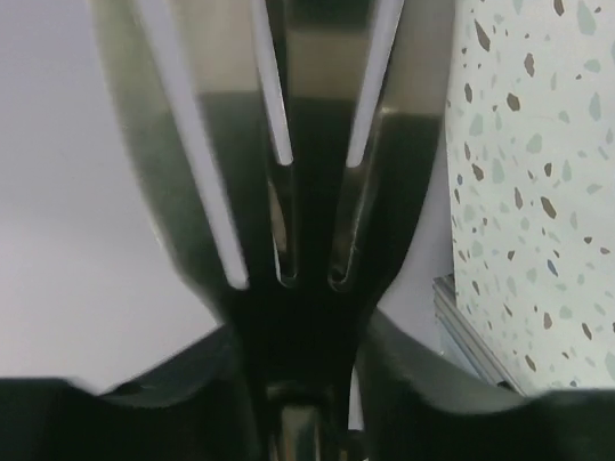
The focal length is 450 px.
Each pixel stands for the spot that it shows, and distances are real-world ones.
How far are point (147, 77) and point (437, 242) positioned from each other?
24.78 inches

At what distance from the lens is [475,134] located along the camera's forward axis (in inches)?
17.76

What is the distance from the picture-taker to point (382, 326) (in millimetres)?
107

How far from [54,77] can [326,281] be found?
1.566 ft

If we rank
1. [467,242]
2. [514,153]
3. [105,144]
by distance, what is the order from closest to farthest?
1. [514,153]
2. [105,144]
3. [467,242]

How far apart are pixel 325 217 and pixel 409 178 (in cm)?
1.8

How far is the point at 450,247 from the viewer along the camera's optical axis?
675 mm

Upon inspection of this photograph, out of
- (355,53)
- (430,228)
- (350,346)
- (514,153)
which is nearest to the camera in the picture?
(355,53)

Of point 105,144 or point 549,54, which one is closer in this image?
point 549,54

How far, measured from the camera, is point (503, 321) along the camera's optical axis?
0.506 metres

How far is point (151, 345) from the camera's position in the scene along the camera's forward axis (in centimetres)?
64.1

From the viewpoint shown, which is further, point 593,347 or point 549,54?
point 593,347

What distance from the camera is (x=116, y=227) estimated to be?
0.550 metres

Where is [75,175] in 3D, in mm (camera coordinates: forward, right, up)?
(511, -262, 62)

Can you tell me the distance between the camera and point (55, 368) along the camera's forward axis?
62.3 centimetres

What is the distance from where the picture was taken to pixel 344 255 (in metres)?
0.094

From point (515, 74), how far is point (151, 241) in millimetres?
442

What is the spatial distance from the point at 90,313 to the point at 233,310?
0.571 meters

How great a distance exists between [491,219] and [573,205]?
13.6 cm

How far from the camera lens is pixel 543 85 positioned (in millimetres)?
331

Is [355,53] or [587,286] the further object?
[587,286]

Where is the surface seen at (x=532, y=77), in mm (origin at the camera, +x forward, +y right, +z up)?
(340, 171, 116)

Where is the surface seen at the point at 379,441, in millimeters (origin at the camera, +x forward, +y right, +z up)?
(100, 16, -48)
